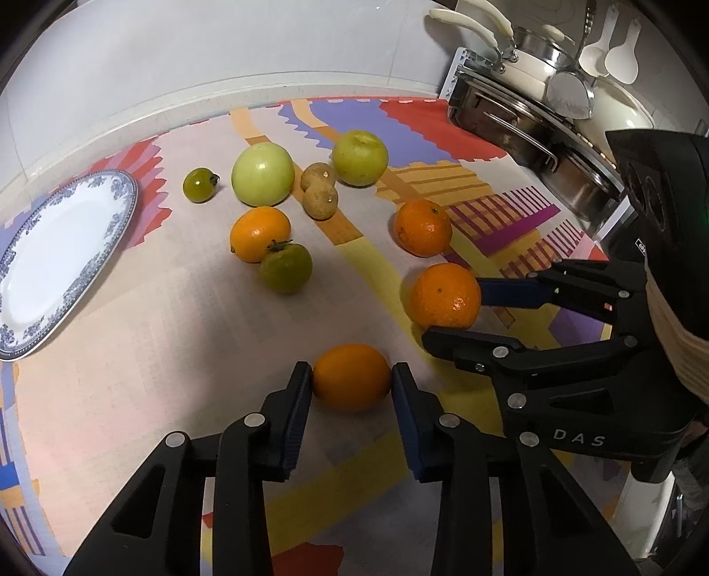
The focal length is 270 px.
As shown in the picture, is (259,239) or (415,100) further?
(415,100)

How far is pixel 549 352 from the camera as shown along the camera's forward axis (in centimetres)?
8.6

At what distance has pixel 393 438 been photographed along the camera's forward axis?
120 millimetres

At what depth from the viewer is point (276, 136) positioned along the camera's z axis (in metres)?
0.264

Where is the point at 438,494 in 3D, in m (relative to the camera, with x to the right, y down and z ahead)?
(0.043, 0.097, 0.106)

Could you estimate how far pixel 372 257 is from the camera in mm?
183

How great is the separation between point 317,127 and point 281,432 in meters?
0.340

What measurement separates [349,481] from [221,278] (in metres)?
0.133

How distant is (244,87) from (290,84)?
6.6 cm

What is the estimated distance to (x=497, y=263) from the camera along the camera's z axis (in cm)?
20.9

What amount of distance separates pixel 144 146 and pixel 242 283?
26.0cm

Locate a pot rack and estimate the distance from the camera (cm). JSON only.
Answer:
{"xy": [543, 110], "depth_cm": 27.4}

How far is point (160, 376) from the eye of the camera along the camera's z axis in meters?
0.113

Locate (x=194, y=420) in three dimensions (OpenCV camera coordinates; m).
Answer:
(-0.076, 0.058, 0.106)

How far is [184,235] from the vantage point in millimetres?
165

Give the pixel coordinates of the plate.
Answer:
(62,261)

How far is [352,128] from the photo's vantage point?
30.7 centimetres

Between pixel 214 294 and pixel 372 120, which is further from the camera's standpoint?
pixel 372 120

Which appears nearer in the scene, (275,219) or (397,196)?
(275,219)
